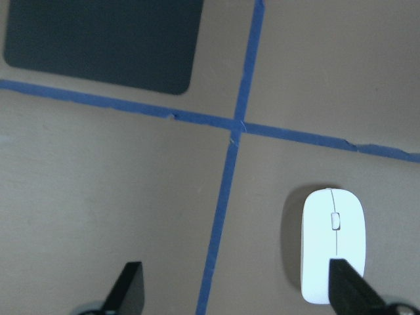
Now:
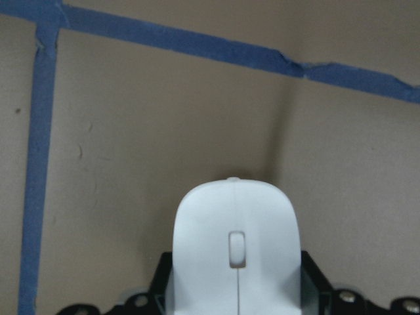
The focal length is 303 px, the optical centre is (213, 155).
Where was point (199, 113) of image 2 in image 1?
[306, 170]
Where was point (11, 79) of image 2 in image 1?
[215, 156]
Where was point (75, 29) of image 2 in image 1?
[249, 132]
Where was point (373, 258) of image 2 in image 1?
[397, 242]
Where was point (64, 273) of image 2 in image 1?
[232, 257]
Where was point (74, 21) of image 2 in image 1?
[249, 129]
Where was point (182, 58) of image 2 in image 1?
[299, 144]
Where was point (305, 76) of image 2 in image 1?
[358, 151]
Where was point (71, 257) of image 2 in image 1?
[236, 247]
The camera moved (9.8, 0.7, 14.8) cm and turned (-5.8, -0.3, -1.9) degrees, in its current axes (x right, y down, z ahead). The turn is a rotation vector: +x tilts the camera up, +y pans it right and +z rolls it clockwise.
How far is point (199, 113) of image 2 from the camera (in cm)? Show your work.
In image 1: (306, 170)
Lens distortion: small
With the camera's turn undone = (306, 170) rotated by (5.8, 0.3, 1.9) degrees = (308, 142)
Disparity in x = 308 - 199 = 109 px
Pixels from centre = 308 - 213 = 95 px
Depth = (focal length * move right - pixels from centre * move ahead) / disparity = (303 * 9.8 - 95 * 14.8) / 109 = (2969.4 - 1406) / 109 = 1563.4 / 109 = 14.3 cm
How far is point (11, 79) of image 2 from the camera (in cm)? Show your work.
In image 1: (215, 156)
Lens distortion: small
With the camera's turn undone = (215, 156) rotated by (5.8, 0.3, 1.9) degrees = (217, 125)
Disparity in x = 217 - 11 = 206 px
Pixels from centre = 217 - 213 = 4 px
Depth = (focal length * move right - pixels from centre * move ahead) / disparity = (303 * 9.8 - 4 * 14.8) / 206 = (2969.4 - 59.2) / 206 = 2910.2 / 206 = 14.1 cm
